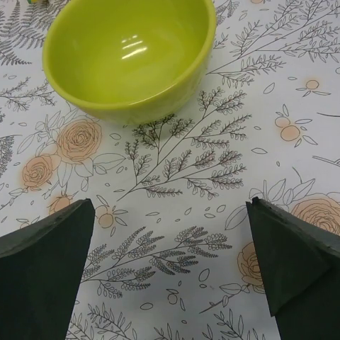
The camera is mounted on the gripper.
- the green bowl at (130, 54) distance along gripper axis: 118 mm.
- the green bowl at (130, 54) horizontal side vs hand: Left.
